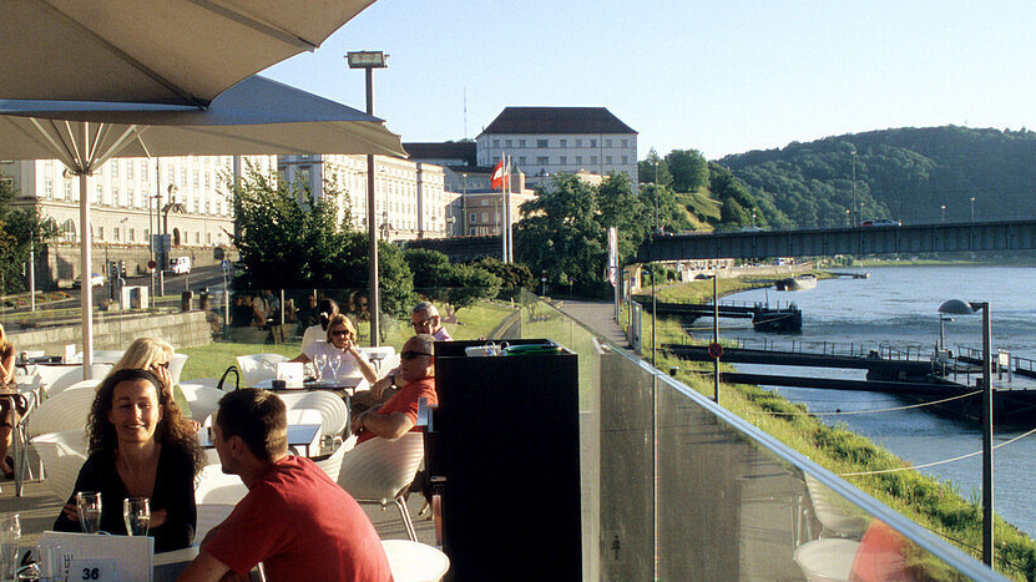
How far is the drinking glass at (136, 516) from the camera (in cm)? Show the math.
Edge pixels: (137, 497), (137, 535)
Physical span: about 12.8 cm
Span in the image = 535 - 497 = 38 px
Focal length: about 1100 px
Distance from the camera = focal length * physical span / span in the image = 1100 * 12.8 / 38 = 370.5 cm
